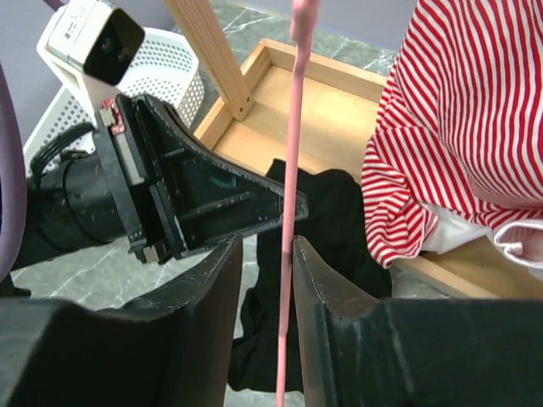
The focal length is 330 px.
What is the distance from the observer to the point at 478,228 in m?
0.363

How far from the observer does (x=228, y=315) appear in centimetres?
10.6

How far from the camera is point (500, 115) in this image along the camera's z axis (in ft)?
0.736

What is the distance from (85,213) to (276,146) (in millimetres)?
378

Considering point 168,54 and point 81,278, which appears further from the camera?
point 168,54

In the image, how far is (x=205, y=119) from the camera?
1.746ft

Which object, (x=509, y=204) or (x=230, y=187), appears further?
(x=509, y=204)

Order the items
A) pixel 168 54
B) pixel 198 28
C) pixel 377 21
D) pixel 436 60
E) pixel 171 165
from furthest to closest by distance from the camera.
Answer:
pixel 168 54, pixel 377 21, pixel 198 28, pixel 436 60, pixel 171 165

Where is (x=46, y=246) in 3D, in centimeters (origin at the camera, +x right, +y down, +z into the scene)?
(-14.3, 2.7, 20.3)

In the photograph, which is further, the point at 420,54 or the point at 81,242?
the point at 420,54

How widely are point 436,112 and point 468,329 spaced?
36.2 cm

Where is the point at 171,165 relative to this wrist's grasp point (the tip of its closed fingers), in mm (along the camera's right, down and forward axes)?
(-59, -40, 54)

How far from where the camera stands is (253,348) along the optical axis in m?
0.418

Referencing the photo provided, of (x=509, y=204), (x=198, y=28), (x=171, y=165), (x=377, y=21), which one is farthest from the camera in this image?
(x=377, y=21)

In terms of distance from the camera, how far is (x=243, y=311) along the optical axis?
450 millimetres

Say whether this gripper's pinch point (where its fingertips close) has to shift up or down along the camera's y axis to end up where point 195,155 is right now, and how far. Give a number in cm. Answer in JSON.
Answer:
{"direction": "up", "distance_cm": 4.6}

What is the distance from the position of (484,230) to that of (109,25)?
15.02 inches

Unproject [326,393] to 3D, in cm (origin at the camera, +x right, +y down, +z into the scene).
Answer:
(0.9, 3.6, 6.2)

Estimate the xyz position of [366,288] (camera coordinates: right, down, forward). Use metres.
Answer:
(0.109, 0.107, 0.410)

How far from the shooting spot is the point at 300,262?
0.110 meters

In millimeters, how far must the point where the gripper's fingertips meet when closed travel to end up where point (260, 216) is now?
61

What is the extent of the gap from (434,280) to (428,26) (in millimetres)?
276

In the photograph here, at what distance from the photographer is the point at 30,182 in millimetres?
203

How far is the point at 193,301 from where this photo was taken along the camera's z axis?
7.7 centimetres

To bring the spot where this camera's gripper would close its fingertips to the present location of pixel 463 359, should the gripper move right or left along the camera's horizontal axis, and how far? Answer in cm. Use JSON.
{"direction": "right", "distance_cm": 2.2}

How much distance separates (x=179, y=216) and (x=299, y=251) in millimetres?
102
